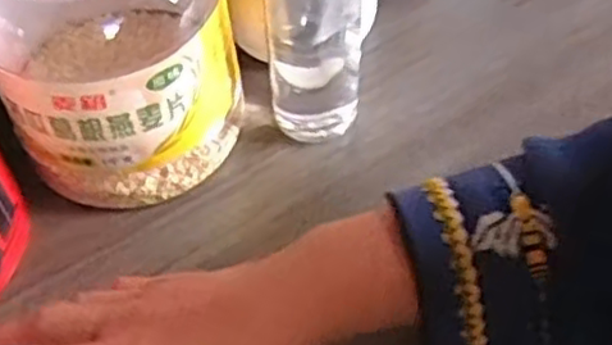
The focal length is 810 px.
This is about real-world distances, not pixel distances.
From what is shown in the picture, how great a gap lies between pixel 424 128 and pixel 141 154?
0.625 ft

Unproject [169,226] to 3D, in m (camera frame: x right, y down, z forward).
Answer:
(-0.083, 0.033, 0.491)

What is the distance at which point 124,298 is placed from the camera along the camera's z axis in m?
0.386

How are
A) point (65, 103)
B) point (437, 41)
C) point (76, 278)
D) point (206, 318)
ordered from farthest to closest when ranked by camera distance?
point (437, 41) → point (76, 278) → point (65, 103) → point (206, 318)

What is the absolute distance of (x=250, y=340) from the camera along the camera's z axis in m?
0.357

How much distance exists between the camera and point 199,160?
497 millimetres

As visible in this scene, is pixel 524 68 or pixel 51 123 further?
pixel 524 68

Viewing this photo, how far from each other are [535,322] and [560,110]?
7.75 inches

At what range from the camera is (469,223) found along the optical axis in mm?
364

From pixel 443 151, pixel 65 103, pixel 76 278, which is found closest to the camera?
pixel 65 103

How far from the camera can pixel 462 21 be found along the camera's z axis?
1.935 feet

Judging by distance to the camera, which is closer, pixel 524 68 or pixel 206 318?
pixel 206 318

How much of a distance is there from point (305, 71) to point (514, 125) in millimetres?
147

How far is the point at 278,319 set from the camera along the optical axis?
1.183 ft

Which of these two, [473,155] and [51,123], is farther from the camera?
[473,155]

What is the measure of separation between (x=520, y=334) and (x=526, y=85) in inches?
8.63

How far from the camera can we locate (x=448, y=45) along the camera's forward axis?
1.894ft

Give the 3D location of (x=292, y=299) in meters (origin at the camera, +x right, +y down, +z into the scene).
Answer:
(-0.006, 0.057, 0.364)

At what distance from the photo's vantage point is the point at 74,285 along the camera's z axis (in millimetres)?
471

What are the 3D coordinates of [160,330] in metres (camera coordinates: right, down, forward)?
(-0.064, 0.069, 0.355)

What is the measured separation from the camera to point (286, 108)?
520 mm

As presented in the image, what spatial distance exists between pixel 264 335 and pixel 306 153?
0.602ft

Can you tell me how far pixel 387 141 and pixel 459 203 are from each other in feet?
0.530
